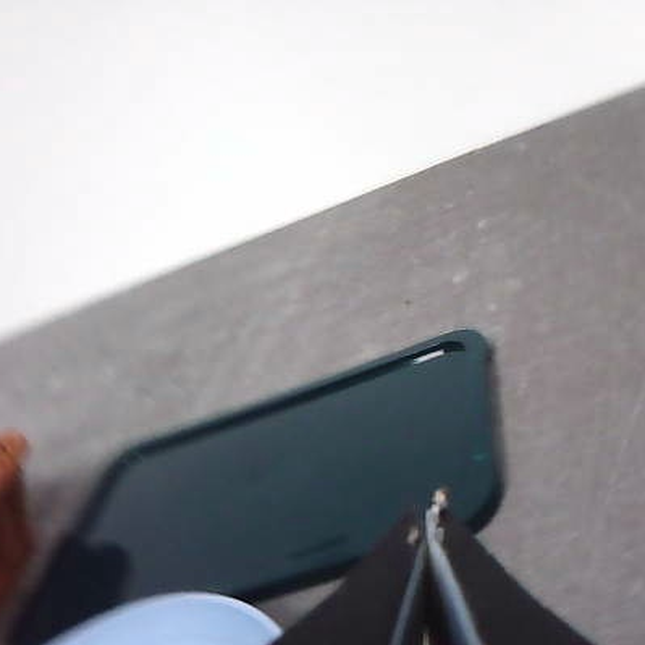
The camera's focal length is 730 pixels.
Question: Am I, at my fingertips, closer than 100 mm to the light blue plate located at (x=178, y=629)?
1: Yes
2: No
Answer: 2

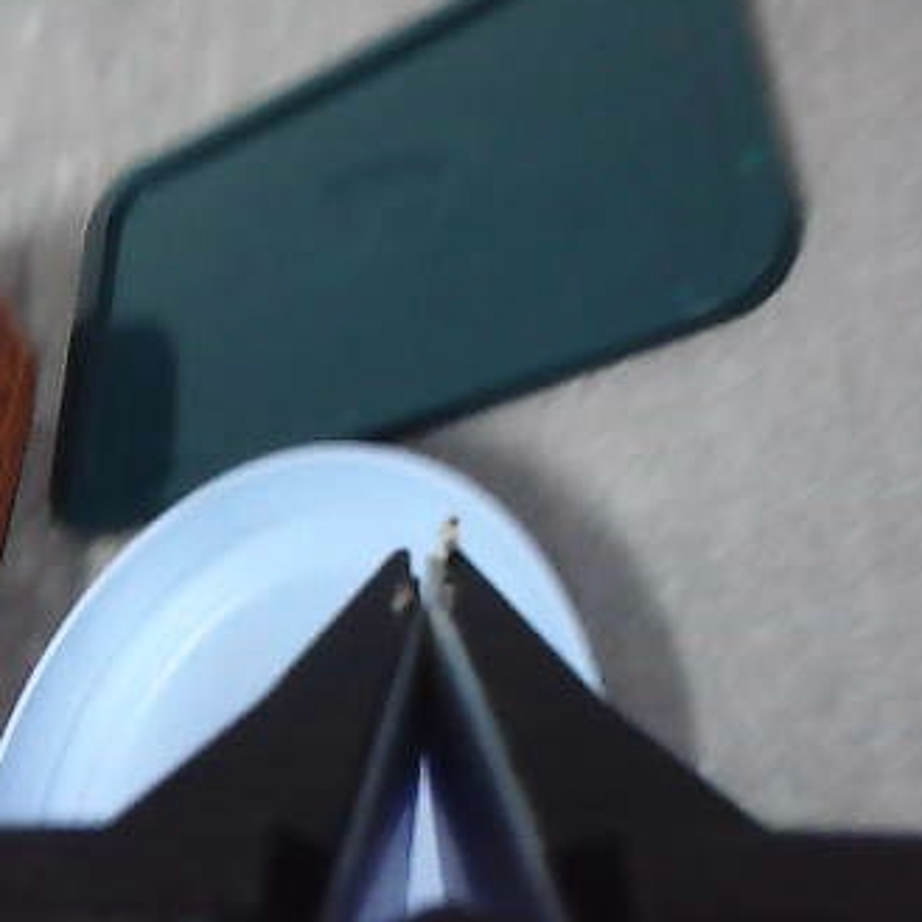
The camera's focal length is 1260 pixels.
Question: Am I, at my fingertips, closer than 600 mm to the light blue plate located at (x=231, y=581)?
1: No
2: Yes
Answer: 2

